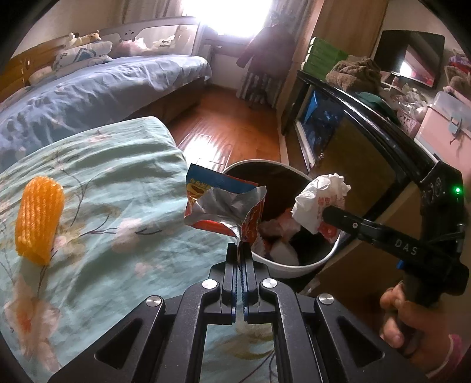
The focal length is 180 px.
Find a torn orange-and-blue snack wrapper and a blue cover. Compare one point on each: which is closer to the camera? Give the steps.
Torn orange-and-blue snack wrapper: at (223, 204), depth ≈ 11.7 cm
Blue cover: at (100, 95), depth ≈ 39.5 cm
Comparison: 11.7 < 39.5
Closer to the camera: torn orange-and-blue snack wrapper
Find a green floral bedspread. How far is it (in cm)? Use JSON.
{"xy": [123, 242], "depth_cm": 13.6}
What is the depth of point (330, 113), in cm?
61.7
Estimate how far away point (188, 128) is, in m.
1.239
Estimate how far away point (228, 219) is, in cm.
11.7
